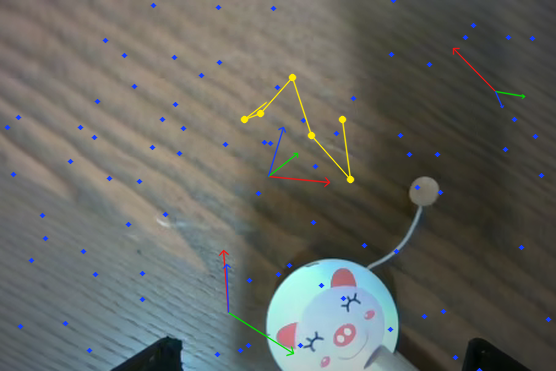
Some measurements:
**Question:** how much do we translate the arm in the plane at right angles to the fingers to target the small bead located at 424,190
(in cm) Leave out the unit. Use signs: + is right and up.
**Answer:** (+4.6, +1.0)

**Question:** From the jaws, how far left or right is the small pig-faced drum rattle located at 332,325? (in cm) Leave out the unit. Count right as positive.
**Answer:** +0.7

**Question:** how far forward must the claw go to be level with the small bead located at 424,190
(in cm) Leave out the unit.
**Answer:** 8.5

